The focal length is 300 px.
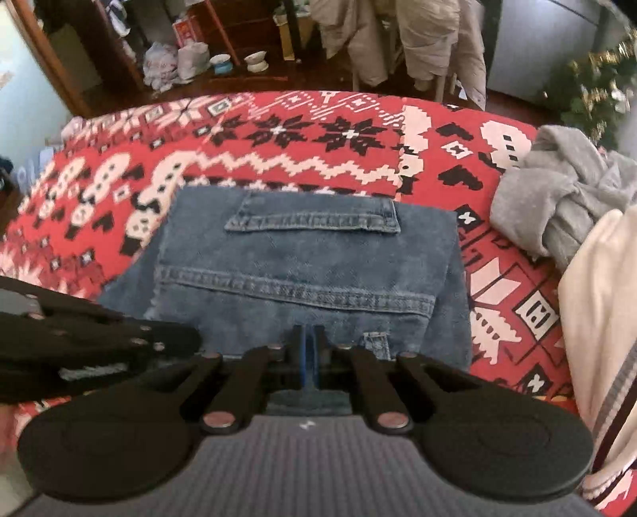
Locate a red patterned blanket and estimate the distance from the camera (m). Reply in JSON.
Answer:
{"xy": [318, 131], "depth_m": 0.298}

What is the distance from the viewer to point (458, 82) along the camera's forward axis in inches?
40.37

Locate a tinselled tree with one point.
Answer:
[597,87]

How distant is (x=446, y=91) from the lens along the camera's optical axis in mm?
1074

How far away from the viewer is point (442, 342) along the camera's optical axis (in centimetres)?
16.1

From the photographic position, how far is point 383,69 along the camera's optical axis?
0.905m

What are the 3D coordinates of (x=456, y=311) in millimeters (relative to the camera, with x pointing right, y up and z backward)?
(95, -32, -172)

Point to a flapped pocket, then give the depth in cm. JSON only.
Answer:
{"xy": [314, 218], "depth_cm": 19.8}

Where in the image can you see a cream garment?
(597, 317)

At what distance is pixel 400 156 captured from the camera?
264 mm

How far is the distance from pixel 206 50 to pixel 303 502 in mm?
2021

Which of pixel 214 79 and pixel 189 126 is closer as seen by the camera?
pixel 189 126

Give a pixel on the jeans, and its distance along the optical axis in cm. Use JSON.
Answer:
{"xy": [311, 263], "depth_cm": 18.6}

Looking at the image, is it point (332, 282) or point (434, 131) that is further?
point (434, 131)

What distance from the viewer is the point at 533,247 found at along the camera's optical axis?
18.2 centimetres

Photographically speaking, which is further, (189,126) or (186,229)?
(189,126)

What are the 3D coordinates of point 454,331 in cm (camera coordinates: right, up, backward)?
(9.1, -4.3, -16.5)

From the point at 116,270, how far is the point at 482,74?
1055mm

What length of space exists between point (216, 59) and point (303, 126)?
5.341ft

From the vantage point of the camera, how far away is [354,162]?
26.7 cm

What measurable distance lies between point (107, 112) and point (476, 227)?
93.49 inches

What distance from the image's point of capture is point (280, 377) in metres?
0.086

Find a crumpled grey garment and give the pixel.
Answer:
[565,199]
